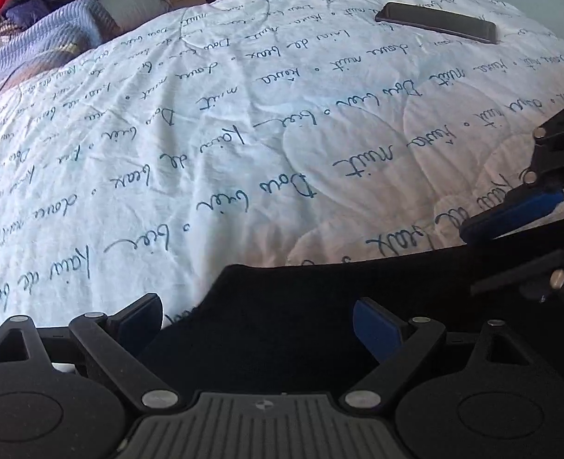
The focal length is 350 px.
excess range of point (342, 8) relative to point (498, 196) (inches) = 8
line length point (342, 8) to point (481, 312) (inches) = 17
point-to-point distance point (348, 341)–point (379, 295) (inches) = 1
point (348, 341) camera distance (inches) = 6
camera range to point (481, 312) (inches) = 6
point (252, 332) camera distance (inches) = 6
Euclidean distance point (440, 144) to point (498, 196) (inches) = 2
